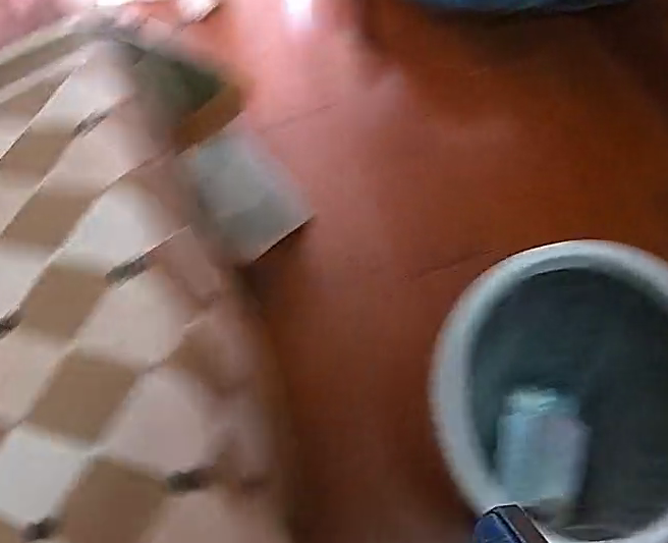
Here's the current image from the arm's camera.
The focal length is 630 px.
- I'd like the distance from the camera to the surface at <509, 152>. [centimeters]
- approximately 86.8 centimeters
- What depth does the camera see the surface at <285, 57> at (centimeters)?
- approximately 99.6 centimeters
- In three-dimensional space, how far apart are the surface at <509, 152> and the surface at <373, 510> (centimeters)?
- approximately 52.0 centimeters
